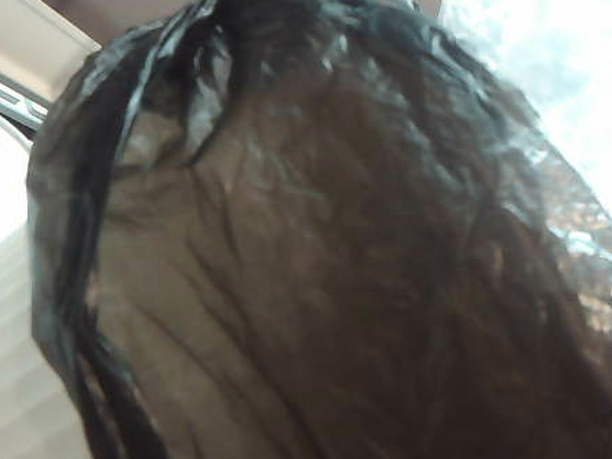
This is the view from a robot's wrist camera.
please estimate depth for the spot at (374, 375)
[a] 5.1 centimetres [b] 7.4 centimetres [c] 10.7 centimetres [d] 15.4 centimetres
[c] 10.7 centimetres
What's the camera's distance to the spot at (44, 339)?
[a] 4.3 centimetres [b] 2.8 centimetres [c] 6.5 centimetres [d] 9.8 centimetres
[d] 9.8 centimetres
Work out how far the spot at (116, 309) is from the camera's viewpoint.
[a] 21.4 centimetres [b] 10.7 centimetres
[b] 10.7 centimetres
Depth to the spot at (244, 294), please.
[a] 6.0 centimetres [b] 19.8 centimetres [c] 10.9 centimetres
[c] 10.9 centimetres
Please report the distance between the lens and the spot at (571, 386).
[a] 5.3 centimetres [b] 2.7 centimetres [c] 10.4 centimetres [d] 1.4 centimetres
[c] 10.4 centimetres
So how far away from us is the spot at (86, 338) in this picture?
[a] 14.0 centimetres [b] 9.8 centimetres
[b] 9.8 centimetres
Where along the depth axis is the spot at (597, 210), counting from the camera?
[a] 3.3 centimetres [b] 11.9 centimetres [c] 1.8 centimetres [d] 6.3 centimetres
[b] 11.9 centimetres
